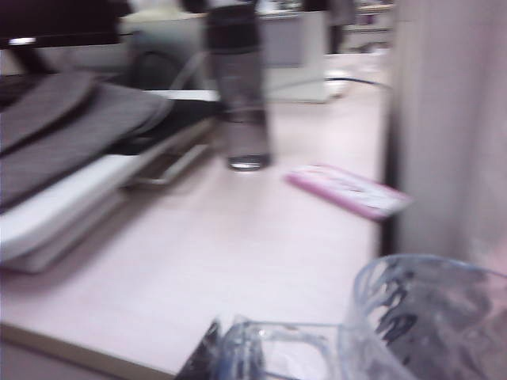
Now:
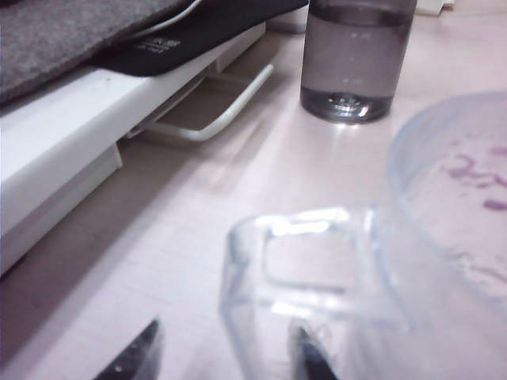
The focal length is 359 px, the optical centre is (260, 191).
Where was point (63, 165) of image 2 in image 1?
[97, 191]
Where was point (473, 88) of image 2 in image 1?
[328, 145]
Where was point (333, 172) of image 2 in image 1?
[233, 194]
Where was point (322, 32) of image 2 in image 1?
[225, 125]
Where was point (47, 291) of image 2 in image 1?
[88, 251]
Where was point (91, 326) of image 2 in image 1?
[109, 260]
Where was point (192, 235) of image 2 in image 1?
[156, 226]
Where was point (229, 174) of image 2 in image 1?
[178, 200]
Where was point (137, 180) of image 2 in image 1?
[129, 207]
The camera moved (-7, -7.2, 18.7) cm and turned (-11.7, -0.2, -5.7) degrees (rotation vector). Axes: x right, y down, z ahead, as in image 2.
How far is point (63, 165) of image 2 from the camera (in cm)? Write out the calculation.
Same point in image 1: (97, 191)
Lens distortion: small
Without the rotation = (97, 191) rotated by (11.7, 0.2, 5.7) degrees = (99, 100)
Shift in y = 100 - 165 = -65 px
Pixels from centre = 100 - 191 = -91 px
Depth = (focal length · move down - pixels from centre · move ahead) / shift = (359 · (-7.2) - (-91) · 18.7) / (-65) = (-2584.8 - (-1701.7)) / (-65) = -883.1 / (-65) = 13.6 cm
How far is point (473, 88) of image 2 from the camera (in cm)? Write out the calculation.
Same point in image 1: (328, 145)
Lens distortion: small
Without the rotation = (328, 145) rotated by (11.7, 0.2, 5.7) degrees = (341, 75)
Shift in x = 341 - 473 = -132 px
Pixels from centre = 341 - 260 = 81 px
Depth = (focal length · move right - pixels from centre · move ahead) / shift = (359 · (-7) - 81 · 18.7) / (-132) = (-2513 - 1514.7) / (-132) = -4027.7 / (-132) = 30.5 cm
